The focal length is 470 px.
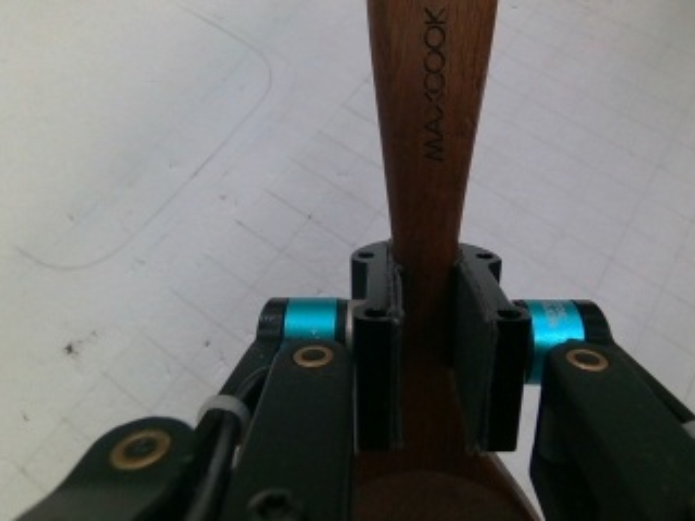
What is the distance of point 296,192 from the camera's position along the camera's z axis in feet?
0.70

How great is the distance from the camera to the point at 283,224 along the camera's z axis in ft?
0.68

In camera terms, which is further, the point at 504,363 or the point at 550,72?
the point at 550,72

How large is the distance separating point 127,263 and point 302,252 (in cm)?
7.3

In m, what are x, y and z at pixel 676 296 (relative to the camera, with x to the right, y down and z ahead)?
(0.140, 0.015, 0.191)

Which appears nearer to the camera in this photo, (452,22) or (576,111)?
(452,22)

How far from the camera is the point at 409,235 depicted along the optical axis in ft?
0.30

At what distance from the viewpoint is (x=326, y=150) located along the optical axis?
0.729ft

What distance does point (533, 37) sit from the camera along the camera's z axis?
9.78 inches

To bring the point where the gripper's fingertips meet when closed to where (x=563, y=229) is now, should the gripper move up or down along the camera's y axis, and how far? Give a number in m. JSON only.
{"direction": "up", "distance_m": 0.021}

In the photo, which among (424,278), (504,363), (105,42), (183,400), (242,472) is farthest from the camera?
(105,42)

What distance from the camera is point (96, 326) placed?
192mm

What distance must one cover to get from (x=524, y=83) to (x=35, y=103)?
24.2 cm

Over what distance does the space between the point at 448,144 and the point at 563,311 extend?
0.04 metres

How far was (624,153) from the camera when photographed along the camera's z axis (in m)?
0.22

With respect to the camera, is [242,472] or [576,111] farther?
[576,111]

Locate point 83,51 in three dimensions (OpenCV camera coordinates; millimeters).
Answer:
(-135, -108, 250)

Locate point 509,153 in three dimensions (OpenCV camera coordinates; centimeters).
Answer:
(7.7, -5.1, 22.0)

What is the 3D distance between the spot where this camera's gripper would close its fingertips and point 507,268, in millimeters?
99

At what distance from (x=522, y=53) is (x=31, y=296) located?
0.26 meters

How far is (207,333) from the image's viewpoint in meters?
0.19

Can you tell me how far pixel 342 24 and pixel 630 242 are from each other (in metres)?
0.18

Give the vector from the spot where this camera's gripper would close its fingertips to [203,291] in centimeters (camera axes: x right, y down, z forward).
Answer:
(-7.5, 0.5, 8.4)

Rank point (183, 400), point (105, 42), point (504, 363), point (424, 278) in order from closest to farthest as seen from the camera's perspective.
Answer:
point (504, 363), point (424, 278), point (183, 400), point (105, 42)

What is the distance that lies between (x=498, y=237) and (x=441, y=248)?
0.12 metres

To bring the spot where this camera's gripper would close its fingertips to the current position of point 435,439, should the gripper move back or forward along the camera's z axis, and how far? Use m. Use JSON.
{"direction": "back", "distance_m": 0.021}

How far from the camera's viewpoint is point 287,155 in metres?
0.22
